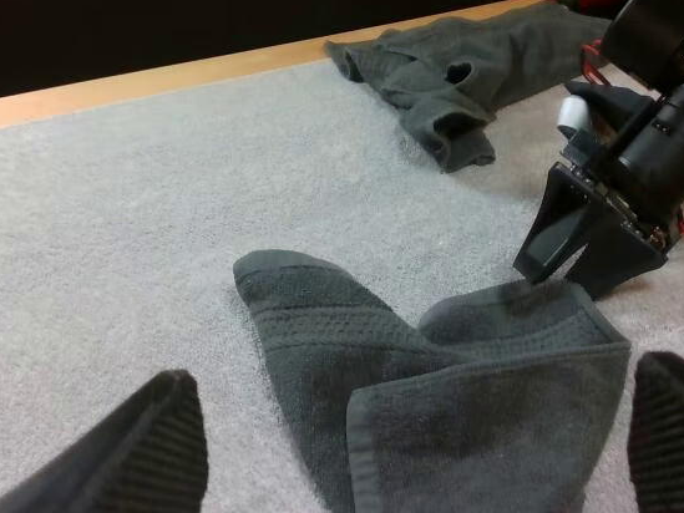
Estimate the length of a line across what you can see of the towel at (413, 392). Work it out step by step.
Actual size ≈ 20.5 cm
Endpoints: (270, 377), (613, 415)
Size in the image = √((613 − 270)² + (415 − 377)²) = 345 px
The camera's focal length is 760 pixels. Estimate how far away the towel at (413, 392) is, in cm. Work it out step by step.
Depth = focal length × actual size ÷ size in the image = 760 × 20.5 ÷ 345 = 45.2 cm
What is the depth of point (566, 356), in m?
0.458
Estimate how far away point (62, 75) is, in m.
1.086
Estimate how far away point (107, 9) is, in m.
1.075
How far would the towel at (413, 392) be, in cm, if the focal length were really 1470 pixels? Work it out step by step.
Depth = focal length × actual size ÷ size in the image = 1470 × 20.5 ÷ 345 = 87.3 cm
